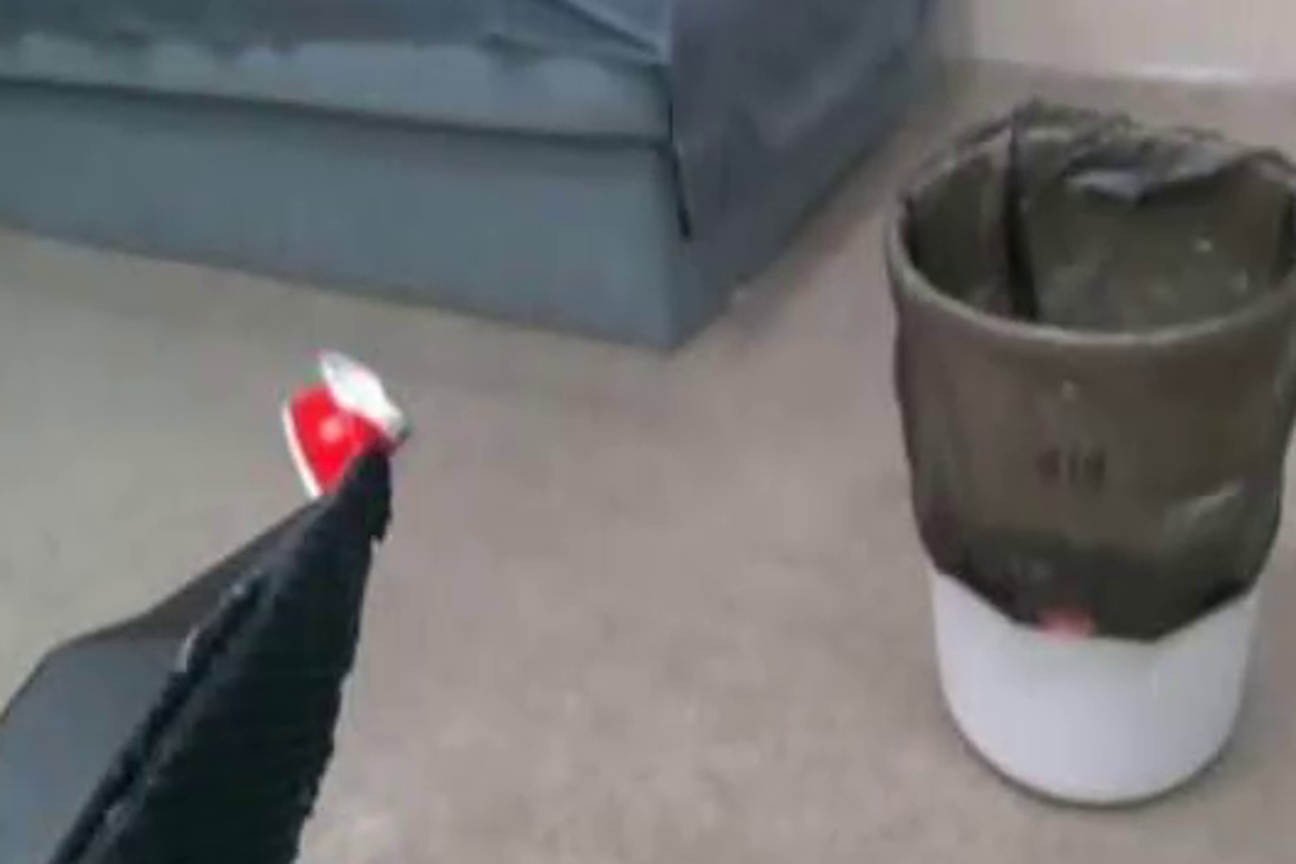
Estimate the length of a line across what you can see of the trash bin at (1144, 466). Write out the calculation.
Actual size: about 21.6 cm
Edge pixels: (902, 414), (1278, 495)
Size in pixels = sqrt((1278 - 902)^2 + (495 - 414)^2) = 385 px
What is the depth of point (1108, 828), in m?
0.72
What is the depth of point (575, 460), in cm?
110.1
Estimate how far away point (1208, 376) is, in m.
0.63
